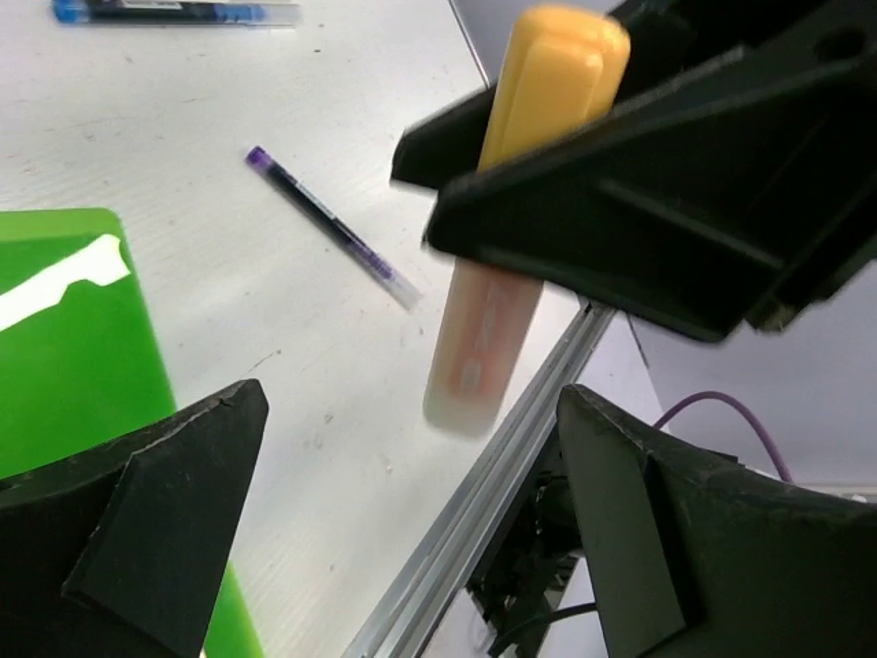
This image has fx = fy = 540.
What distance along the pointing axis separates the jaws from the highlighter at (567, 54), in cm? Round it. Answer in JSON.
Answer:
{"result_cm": 2}
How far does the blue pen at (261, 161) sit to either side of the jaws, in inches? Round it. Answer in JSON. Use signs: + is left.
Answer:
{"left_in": 3}
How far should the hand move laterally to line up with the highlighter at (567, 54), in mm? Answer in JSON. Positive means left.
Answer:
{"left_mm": -31}
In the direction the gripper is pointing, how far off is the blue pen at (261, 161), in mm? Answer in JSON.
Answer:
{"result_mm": 180}
